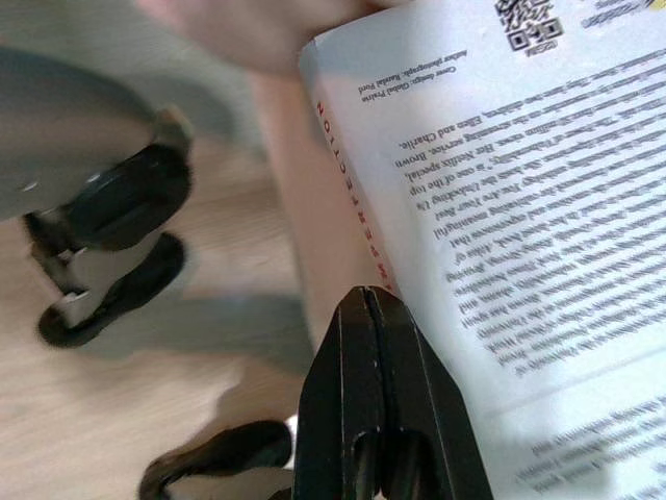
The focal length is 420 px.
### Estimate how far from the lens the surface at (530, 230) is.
The surface at (530, 230) has a depth from the camera of 10.6 centimetres.

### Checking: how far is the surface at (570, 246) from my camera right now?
Looking through the camera, the surface at (570, 246) is about 10.5 centimetres away.

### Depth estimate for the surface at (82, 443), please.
From the viewpoint of this photo, the surface at (82, 443) is 50.8 centimetres away.

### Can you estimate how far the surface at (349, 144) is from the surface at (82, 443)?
Going straight from the surface at (82, 443) to the surface at (349, 144) covers 56.8 centimetres.

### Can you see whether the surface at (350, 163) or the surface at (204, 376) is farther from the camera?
When the surface at (350, 163) and the surface at (204, 376) are compared by camera distance, the farther is the surface at (204, 376).

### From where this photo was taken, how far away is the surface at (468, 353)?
The distance between the lens and the surface at (468, 353) is 10.1 centimetres.

